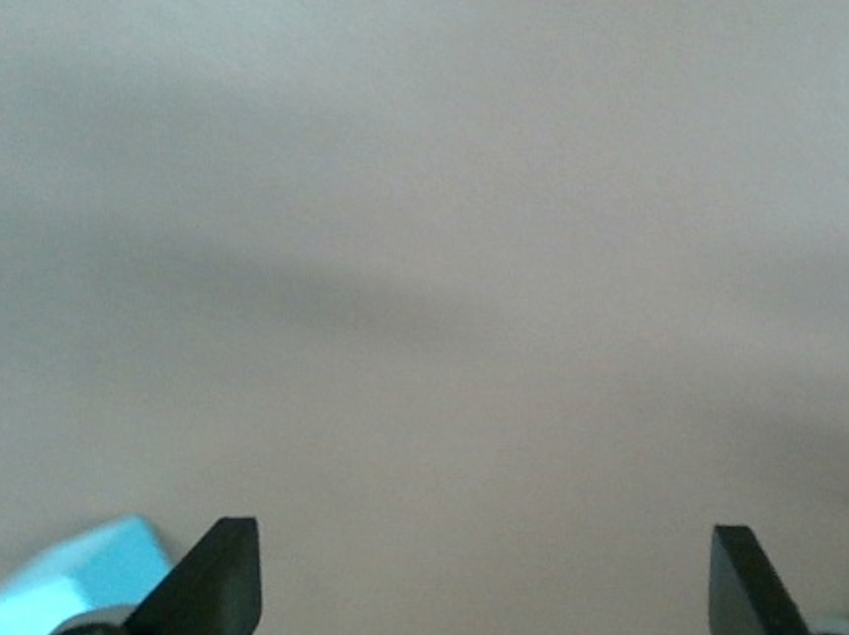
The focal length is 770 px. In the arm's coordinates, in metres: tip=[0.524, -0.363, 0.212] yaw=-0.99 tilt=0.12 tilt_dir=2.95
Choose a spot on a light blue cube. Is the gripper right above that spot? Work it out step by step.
Light blue cube: pixel (76, 584)
Going straight down, the gripper lands at: (549, 323)
Gap right in the picture ≈ -0.229 m
Gap up in the picture ≈ -0.118 m
Picture right, in the arm's axes = (cos(yaw), sin(yaw)) = (cos(-0.99), sin(-0.99)) = (0.549, -0.836)
Picture up, in the arm's axes = (-sin(yaw), cos(yaw)) = (0.836, 0.549)
Move = gap right * picture right + gap up * picture up = -0.229 * (0.549, -0.836) + (-0.118) * (0.836, 0.549) = (-0.224, 0.127) m
New position = tip + move = (0.524, -0.363) + (-0.224, 0.127) = (0.300, -0.236) m
Length of the move = sqrt((-0.224)^2 + 0.127^2) = 0.257 m
Lined up (within 0.02 m)? 0.257 >= 0.02, so no
